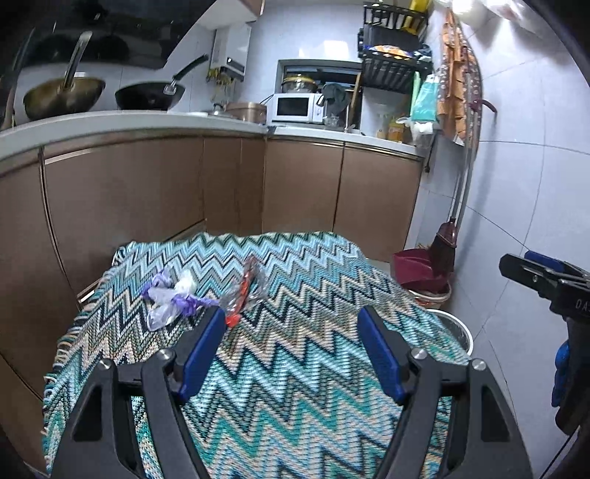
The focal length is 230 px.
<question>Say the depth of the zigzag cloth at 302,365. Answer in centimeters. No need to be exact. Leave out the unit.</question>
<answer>26</answer>
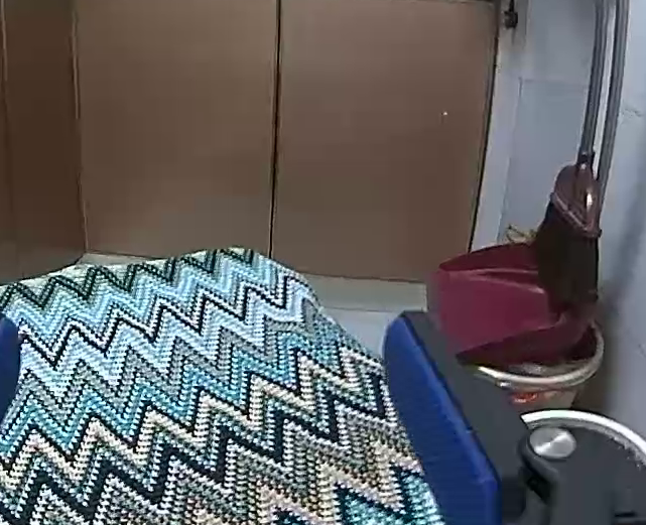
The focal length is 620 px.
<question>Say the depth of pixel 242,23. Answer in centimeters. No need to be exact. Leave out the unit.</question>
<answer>119</answer>
